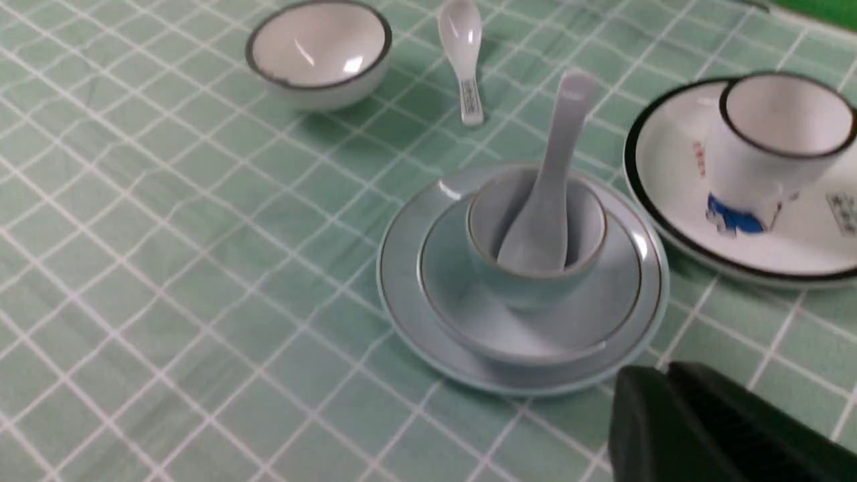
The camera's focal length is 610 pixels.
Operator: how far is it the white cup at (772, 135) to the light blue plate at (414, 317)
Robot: My estimate is 0.249 metres.
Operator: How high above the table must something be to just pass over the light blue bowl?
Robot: It reaches 0.089 metres.
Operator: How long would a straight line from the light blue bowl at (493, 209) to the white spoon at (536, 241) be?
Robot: About 0.033 metres.
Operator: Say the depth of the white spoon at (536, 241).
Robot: Approximately 0.347 metres.
